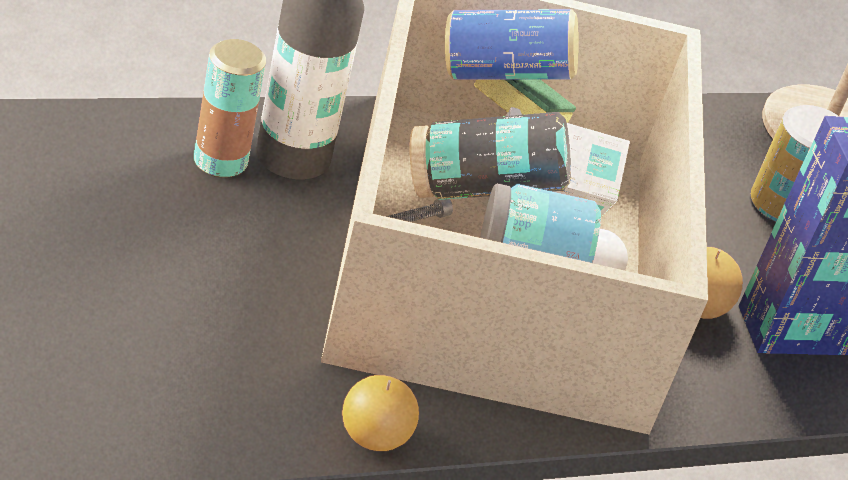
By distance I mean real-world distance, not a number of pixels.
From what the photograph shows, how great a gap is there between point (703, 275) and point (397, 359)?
0.276 m

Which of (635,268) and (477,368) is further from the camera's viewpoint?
(635,268)

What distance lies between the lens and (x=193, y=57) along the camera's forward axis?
9.878 ft

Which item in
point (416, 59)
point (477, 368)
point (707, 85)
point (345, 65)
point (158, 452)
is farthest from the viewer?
point (707, 85)

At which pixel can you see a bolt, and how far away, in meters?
[426, 211], 1.699 meters

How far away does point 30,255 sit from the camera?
1.568 metres

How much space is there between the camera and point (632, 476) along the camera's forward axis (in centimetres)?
250.0

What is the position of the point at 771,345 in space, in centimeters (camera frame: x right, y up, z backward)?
(33.1, -10.0, -166.4)

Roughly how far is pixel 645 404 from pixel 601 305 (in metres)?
0.123

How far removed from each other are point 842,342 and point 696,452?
213mm

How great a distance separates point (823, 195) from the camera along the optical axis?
1.552m

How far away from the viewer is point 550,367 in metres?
1.519

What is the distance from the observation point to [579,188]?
1686mm

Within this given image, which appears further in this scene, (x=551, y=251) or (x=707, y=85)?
(x=707, y=85)

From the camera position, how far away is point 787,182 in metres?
1.786

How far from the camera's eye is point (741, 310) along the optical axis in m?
1.706

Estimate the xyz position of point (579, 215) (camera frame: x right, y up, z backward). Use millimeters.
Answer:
(137, 22, -1540)

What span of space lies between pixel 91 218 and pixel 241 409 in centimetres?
26.2
